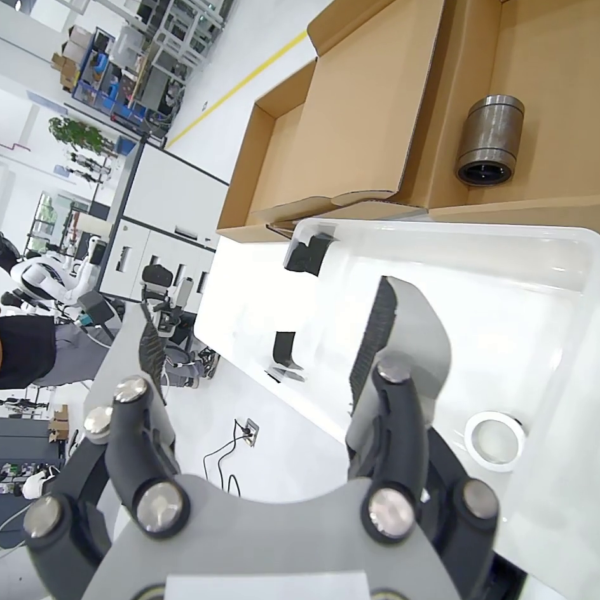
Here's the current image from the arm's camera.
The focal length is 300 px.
Q: Let's figure out how wide the dark metal bushing is.
A: 5.4 cm
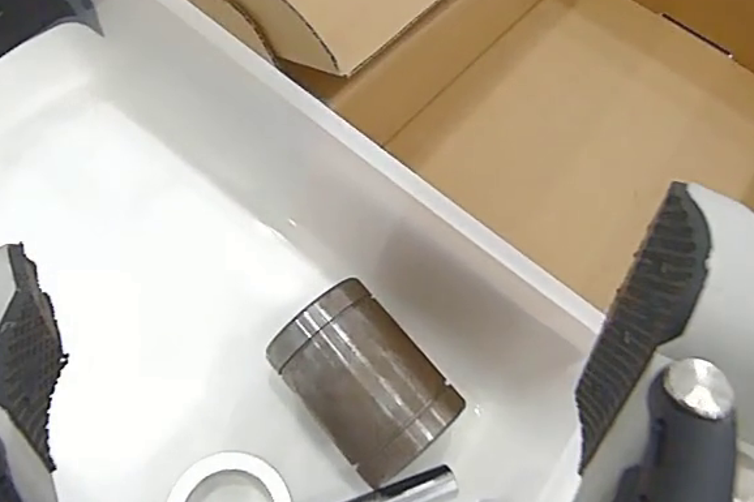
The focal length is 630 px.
Q: Let's figure out how wide the cylinder is.
A: 5.0 cm
